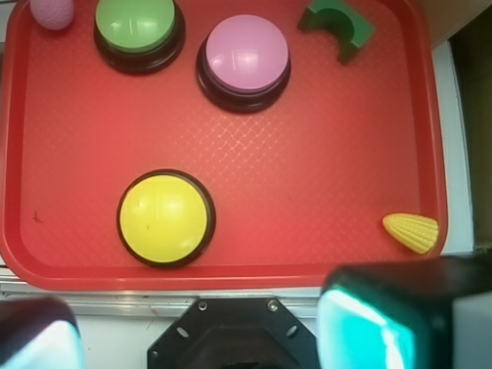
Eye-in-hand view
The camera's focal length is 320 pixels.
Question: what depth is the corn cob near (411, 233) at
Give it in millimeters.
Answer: About 279 millimeters.

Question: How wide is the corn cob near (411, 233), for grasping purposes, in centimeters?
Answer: About 3.0 centimeters.

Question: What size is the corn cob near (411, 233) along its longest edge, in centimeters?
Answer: About 4.9 centimeters.

